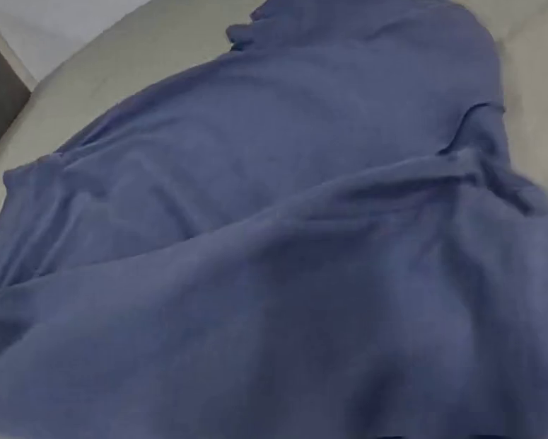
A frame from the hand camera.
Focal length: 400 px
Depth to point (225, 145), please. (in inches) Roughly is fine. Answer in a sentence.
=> Relative to the camera, point (225, 145) sits at a depth of 12in.
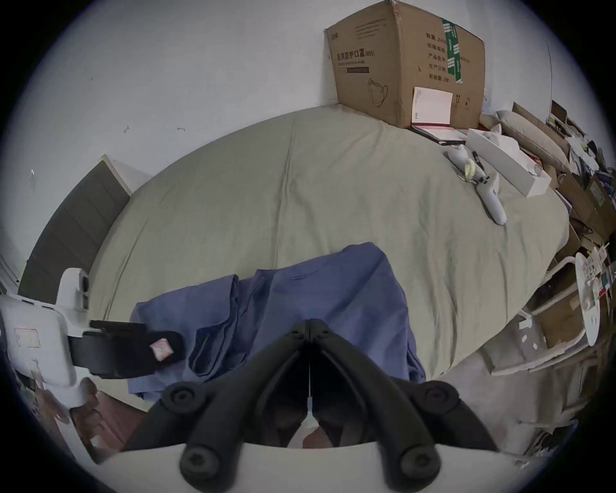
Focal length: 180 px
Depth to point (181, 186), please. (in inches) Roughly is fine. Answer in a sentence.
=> Relative to the camera, point (181, 186) sits at a depth of 21in.
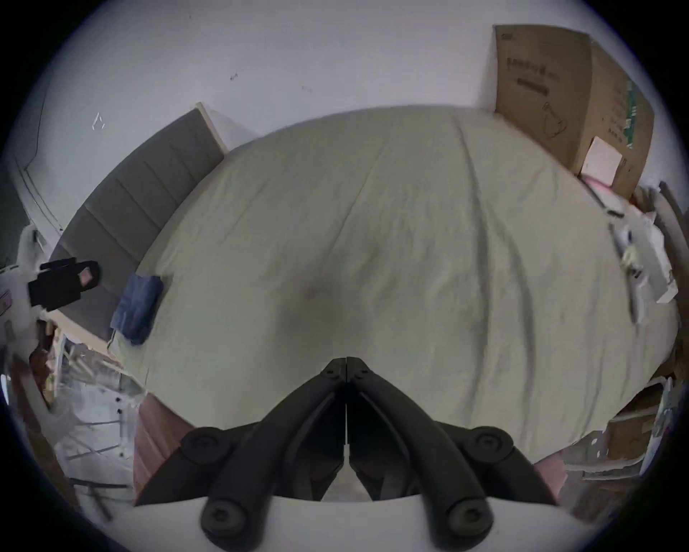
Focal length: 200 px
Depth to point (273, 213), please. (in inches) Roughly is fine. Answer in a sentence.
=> Relative to the camera, point (273, 213) sits at a depth of 15in.
